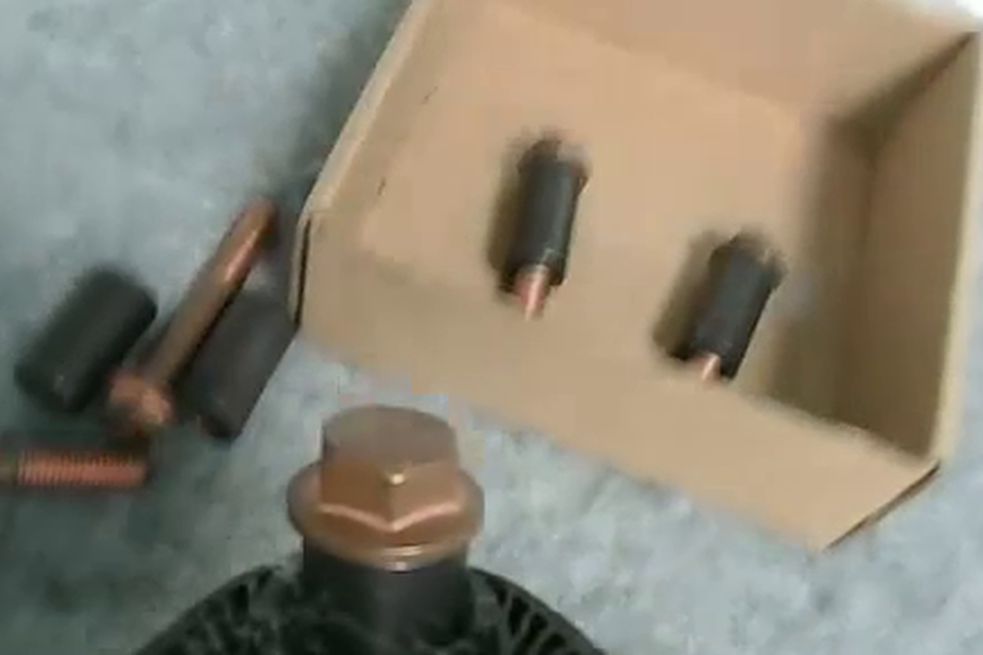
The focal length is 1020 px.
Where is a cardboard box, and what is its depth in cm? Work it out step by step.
Location: (594, 384)
Edge pixels: (376, 68), (966, 318)
Apparent size = √((966 − 376)² + (318 − 68)²) = 641 px
Real size ≈ 15.1 cm
Distance from the camera = focal length × real size / apparent size = 1020 × 15.1 / 641 = 24.0 cm
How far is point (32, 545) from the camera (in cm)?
22.5
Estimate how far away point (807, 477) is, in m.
0.237
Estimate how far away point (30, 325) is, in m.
0.251
